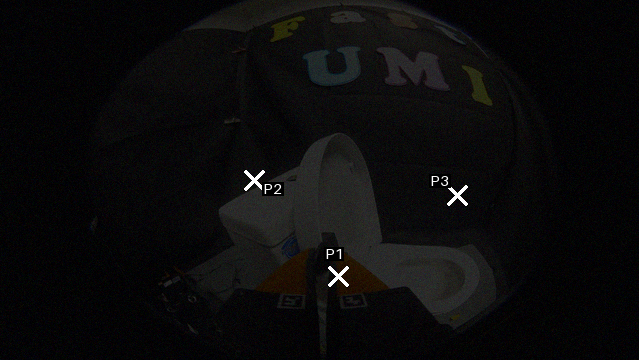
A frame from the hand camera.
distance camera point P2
46 in
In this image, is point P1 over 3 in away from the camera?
yes
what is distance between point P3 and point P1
38 in
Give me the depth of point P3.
28 in
